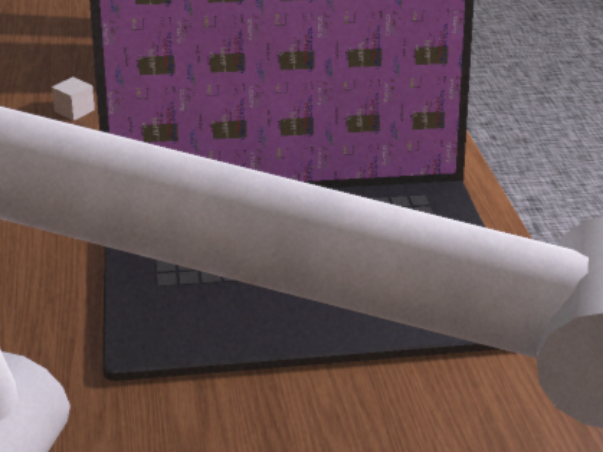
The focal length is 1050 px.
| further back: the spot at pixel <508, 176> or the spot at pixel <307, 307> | the spot at pixel <508, 176> |
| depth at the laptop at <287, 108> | 39.0 in |
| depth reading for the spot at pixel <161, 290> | 35.3 in |
